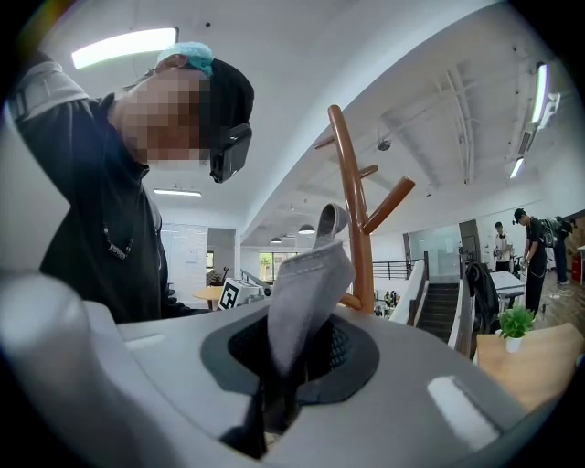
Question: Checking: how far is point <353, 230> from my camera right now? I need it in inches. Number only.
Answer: 8

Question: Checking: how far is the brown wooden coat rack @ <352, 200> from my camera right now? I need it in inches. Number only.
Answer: 9

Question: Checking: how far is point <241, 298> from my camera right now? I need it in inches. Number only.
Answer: 9

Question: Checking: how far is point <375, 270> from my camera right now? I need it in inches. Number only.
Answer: 234

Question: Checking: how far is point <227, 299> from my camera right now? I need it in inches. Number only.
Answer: 10

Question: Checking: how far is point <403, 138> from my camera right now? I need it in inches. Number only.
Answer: 77

